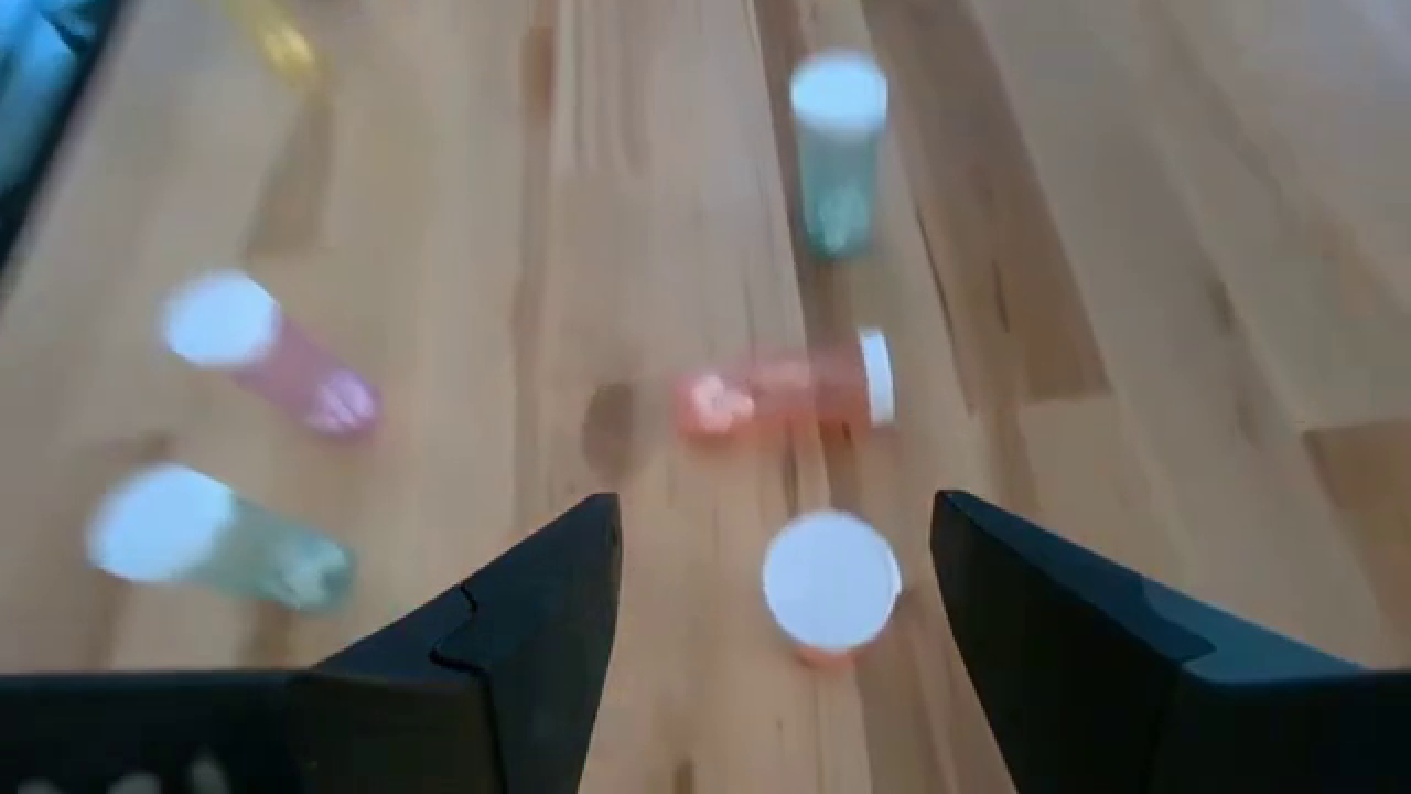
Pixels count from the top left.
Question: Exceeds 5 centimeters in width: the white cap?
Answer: nope

